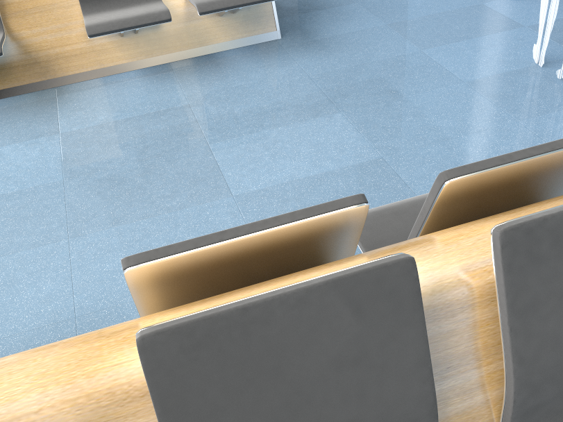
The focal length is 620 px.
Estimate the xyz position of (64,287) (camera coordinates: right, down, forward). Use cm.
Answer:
(-85, 30, 239)

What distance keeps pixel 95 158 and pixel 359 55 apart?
5.76 ft

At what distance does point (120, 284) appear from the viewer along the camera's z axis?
7.79ft

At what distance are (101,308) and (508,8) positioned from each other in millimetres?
3444

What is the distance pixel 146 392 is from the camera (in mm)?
1063

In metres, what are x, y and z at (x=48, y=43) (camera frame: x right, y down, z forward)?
(-1.45, -1.04, 3.80)

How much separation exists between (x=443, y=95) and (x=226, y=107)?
3.91 feet

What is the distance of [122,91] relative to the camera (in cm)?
374

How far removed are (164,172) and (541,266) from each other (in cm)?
214

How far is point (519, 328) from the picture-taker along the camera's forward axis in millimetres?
1156

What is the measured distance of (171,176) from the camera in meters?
2.95

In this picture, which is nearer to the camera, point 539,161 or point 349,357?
point 349,357

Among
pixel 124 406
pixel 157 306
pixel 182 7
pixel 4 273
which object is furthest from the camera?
pixel 182 7

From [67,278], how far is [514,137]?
84.0 inches

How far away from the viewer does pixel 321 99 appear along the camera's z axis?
11.3 feet

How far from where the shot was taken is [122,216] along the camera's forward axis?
2723 millimetres

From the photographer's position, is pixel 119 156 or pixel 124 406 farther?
pixel 119 156

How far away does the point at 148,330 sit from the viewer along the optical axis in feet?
3.21

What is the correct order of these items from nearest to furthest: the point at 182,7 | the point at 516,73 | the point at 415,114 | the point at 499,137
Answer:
1. the point at 499,137
2. the point at 415,114
3. the point at 516,73
4. the point at 182,7

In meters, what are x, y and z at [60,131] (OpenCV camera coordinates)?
(-1.23, -0.44, 3.40)

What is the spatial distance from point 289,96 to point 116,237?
1.40 meters

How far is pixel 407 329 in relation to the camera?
43.0 inches

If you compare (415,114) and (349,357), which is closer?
(349,357)
